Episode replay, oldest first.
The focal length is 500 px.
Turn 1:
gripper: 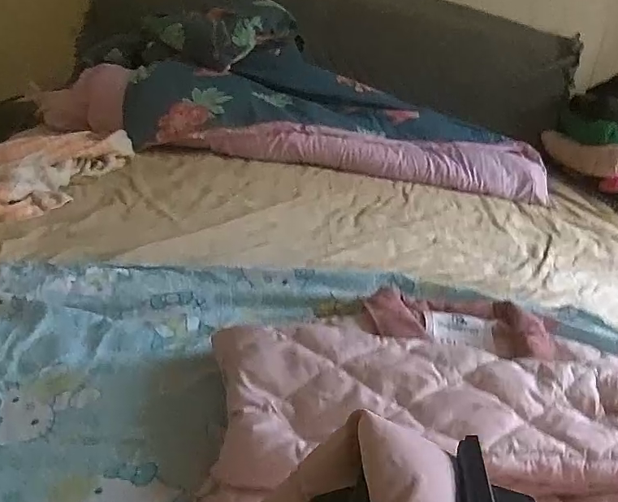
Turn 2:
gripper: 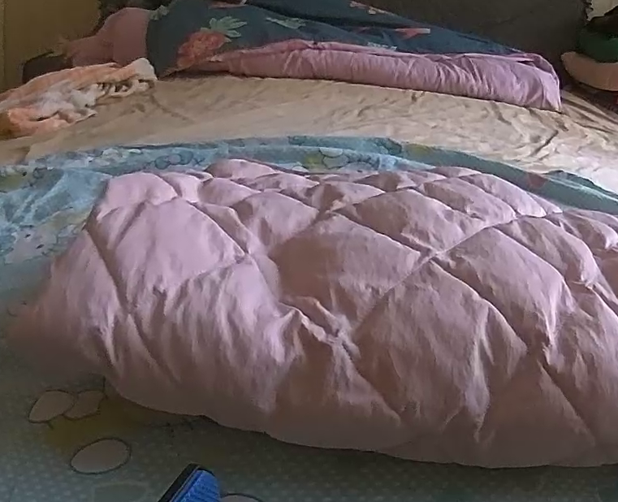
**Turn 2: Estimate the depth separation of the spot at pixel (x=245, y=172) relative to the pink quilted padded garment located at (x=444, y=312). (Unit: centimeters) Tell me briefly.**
17 centimeters.

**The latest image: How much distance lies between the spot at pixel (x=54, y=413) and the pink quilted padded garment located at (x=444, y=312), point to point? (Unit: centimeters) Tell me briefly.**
I'd say 24 centimeters.

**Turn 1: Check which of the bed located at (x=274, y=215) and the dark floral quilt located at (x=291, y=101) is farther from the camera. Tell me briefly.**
The dark floral quilt is further.

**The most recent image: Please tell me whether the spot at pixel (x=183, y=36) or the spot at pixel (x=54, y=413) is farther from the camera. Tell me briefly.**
Looks like the spot at pixel (x=183, y=36).

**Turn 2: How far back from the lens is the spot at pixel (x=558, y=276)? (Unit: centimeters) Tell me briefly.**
26 centimeters.

